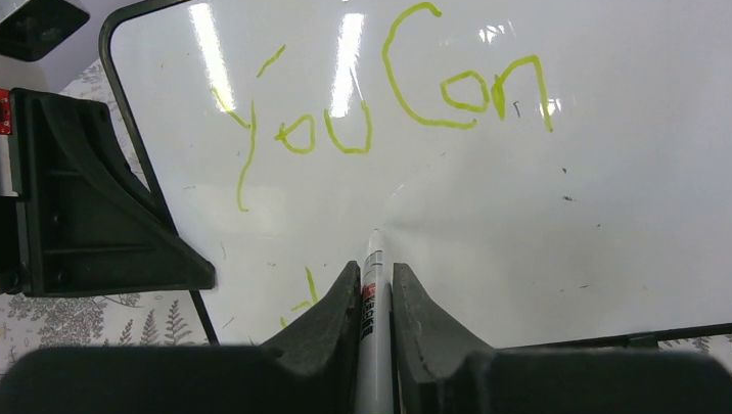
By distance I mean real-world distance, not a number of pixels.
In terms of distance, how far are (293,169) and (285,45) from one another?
58 mm

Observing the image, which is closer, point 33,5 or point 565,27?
point 565,27

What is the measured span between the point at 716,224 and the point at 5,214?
329 millimetres

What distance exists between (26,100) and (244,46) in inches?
4.09

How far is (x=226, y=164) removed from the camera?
0.229 meters

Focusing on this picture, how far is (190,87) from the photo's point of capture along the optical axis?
220 millimetres

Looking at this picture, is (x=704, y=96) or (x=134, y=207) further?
(x=134, y=207)

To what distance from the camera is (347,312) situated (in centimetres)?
10.0

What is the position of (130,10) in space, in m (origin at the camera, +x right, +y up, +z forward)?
(-0.111, 0.093, 0.214)

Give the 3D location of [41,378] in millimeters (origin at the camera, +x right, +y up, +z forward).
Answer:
(-24, -13, 33)

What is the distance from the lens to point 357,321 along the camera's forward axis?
10.5 cm

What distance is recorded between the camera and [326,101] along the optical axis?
0.210 metres

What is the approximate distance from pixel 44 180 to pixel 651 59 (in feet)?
0.917

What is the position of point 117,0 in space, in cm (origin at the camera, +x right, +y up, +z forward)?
(-36.7, 30.5, 67.0)

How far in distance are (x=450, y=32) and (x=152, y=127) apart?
0.154m

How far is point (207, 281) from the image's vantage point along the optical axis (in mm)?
247

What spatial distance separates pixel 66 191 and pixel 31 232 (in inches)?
0.99

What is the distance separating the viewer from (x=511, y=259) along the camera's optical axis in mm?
216

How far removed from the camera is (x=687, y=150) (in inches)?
7.34

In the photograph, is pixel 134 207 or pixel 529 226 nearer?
pixel 529 226

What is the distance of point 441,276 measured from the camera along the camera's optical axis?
226 millimetres
